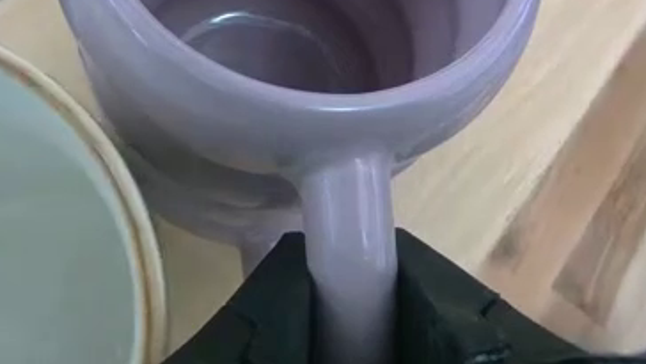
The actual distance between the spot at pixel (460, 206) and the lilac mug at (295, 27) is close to 4 in.
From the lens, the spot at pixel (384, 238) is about 3 in away.
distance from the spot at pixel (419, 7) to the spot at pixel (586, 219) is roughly 11 in
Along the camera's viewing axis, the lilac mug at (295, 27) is 7 in out.
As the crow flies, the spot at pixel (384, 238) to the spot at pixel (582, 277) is 13 in.
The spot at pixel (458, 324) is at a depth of 3 in.
